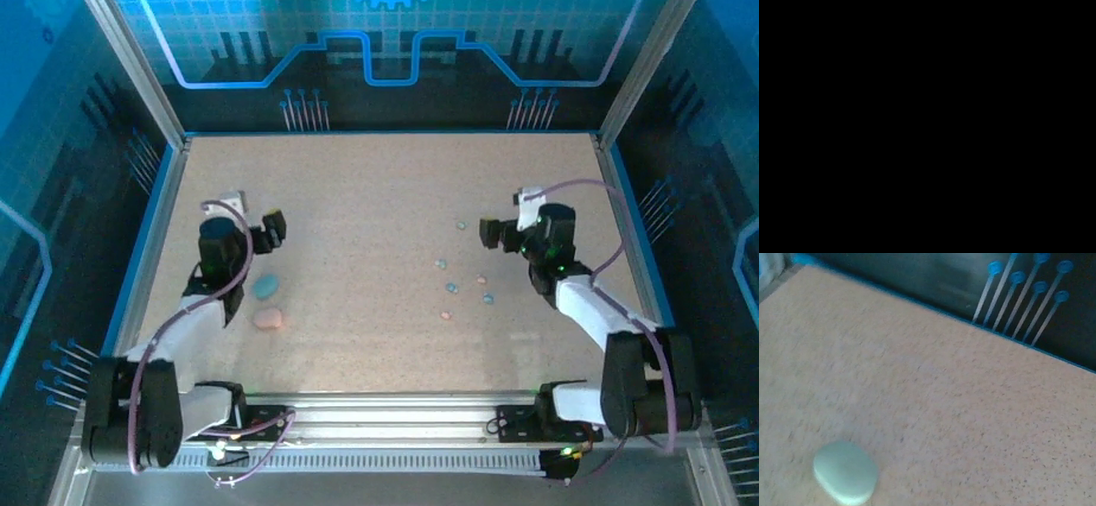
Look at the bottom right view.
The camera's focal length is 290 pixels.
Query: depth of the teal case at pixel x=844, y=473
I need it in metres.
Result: Estimated at 0.243 m.
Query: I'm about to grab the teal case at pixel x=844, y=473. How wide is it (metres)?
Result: Somewhere near 0.060 m.
